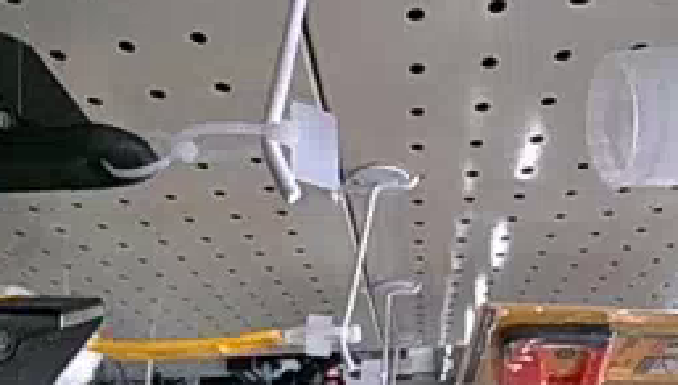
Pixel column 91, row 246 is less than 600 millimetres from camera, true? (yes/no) yes
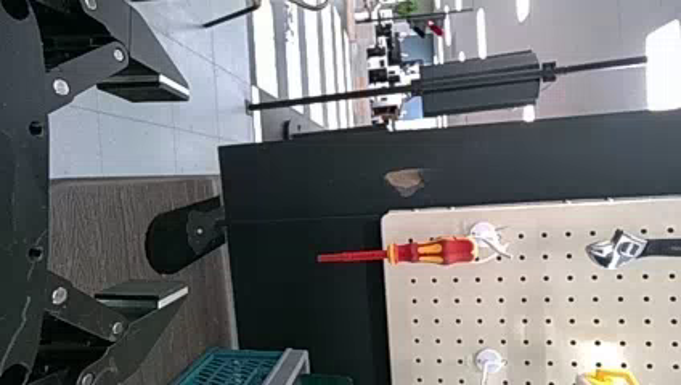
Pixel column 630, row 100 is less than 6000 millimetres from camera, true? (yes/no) yes
